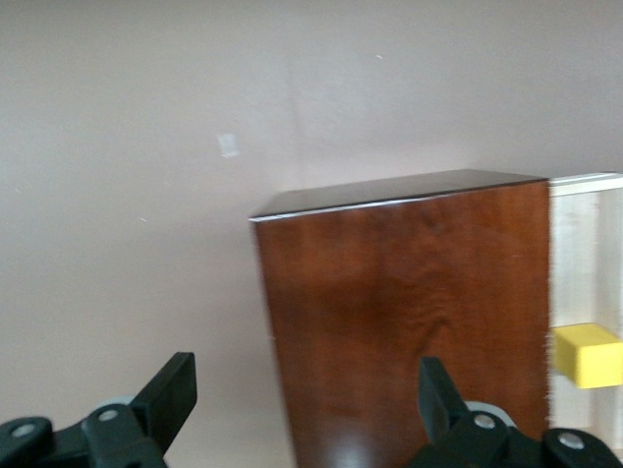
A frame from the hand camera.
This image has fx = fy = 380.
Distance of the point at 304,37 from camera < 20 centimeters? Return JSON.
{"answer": false}
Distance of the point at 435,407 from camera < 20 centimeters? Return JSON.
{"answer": true}
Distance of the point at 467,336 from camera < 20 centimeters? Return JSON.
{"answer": false}
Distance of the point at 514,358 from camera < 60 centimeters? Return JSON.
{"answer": true}
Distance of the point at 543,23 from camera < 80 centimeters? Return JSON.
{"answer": true}
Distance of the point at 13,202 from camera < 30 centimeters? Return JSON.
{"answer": false}
